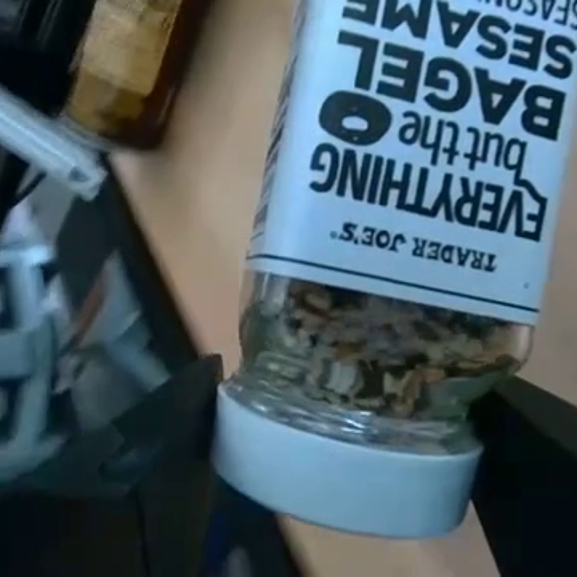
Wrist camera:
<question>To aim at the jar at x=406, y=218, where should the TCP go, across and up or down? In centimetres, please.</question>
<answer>right by 0.6cm and up by 3.9cm</answer>
